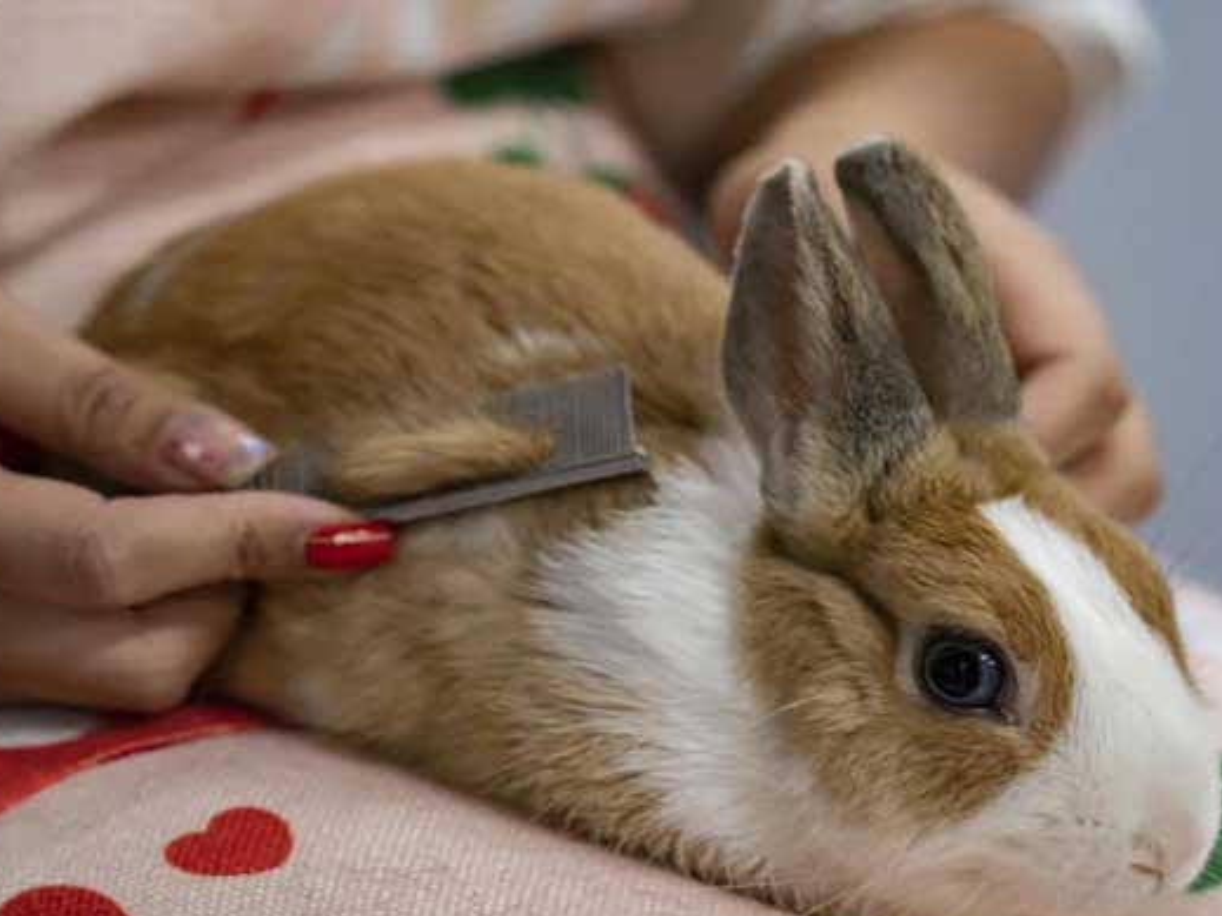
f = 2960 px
[request] what is distance of the grooming comb near 542,408 to the camera
Use centimetres. Leave out the unit.
[reply] 50.1
